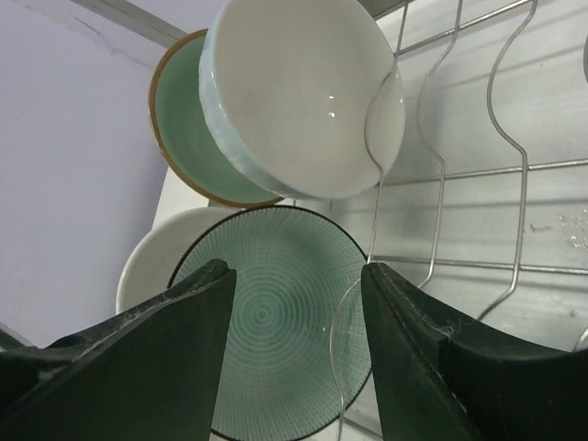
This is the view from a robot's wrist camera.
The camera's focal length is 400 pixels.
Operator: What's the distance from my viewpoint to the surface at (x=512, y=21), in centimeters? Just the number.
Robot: 23.5
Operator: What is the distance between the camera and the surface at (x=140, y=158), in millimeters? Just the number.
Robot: 669
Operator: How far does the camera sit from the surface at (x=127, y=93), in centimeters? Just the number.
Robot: 65.2
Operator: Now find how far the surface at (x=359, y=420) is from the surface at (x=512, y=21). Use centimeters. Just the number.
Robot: 26.0
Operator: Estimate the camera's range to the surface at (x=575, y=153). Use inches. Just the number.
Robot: 7.4
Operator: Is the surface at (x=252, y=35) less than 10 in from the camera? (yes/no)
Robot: Yes.
